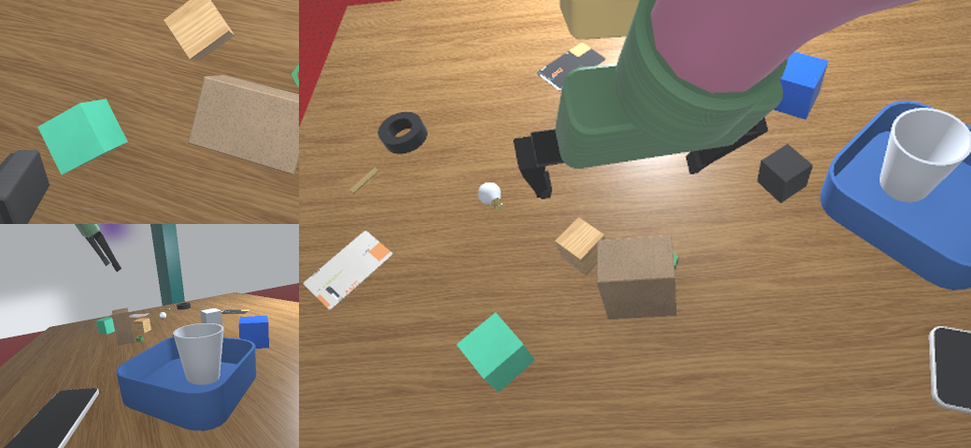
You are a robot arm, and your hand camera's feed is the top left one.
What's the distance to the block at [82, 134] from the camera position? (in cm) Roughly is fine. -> Roughly 30 centimeters
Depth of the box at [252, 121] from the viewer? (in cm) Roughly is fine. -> Roughly 21 centimeters
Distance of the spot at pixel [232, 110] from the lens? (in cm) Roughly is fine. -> Roughly 22 centimeters
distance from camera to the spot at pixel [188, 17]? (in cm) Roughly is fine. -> Roughly 27 centimeters
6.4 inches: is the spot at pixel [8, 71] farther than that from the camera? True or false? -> True
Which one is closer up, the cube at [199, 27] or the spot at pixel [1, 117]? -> The cube at [199, 27]
